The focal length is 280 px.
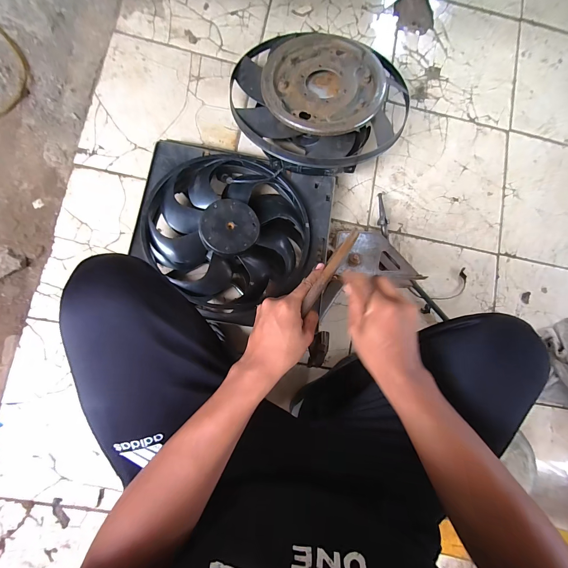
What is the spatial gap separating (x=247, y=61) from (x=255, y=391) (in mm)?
802

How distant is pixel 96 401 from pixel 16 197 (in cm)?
65.2

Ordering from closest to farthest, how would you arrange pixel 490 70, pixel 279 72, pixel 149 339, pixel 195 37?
pixel 149 339
pixel 279 72
pixel 195 37
pixel 490 70

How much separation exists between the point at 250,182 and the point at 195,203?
5.56 inches

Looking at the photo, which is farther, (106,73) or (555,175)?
(555,175)

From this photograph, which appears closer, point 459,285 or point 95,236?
point 95,236

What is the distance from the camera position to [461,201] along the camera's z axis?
2.720ft

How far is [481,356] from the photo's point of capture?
1.252 ft

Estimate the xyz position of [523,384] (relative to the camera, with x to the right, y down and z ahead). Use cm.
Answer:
(30.8, 12.9, 36.3)

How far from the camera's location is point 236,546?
0.910ft

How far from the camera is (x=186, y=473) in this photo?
292 millimetres

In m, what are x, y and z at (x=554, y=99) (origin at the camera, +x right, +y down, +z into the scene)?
(0.816, -0.555, 0.853)

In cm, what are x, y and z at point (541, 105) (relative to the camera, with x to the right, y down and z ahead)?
(77.5, -53.7, 85.2)

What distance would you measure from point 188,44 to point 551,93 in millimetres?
1068

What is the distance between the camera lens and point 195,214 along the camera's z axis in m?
0.664

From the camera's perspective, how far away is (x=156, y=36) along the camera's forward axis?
74.6 cm

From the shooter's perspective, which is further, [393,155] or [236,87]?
[393,155]

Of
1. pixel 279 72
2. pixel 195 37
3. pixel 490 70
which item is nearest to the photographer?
pixel 279 72

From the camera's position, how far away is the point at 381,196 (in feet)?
2.556

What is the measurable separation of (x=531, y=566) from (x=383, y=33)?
1.147 meters

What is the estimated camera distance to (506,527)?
28.0 cm

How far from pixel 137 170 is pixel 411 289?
0.796 meters

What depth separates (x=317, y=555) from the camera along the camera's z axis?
0.908 feet
